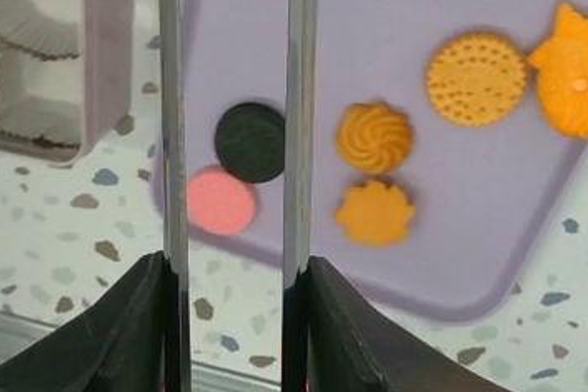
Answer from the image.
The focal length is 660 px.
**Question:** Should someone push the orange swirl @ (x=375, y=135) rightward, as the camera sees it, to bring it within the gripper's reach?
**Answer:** no

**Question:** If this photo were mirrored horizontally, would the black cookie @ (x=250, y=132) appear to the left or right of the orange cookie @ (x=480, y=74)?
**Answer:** right

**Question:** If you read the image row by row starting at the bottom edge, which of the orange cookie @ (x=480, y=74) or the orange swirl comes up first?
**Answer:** the orange swirl

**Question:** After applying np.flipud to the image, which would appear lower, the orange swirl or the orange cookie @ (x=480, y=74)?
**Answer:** the orange cookie

